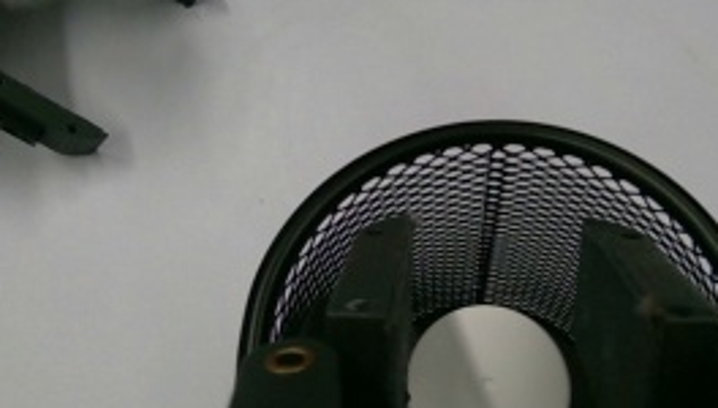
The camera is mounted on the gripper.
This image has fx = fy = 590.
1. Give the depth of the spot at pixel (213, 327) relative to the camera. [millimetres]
211
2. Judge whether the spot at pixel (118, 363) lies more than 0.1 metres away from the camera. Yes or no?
yes
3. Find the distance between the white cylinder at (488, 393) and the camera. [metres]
0.091
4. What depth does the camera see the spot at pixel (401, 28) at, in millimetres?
276
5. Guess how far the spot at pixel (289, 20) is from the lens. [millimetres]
287
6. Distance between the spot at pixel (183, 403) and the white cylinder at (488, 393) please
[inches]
5.4
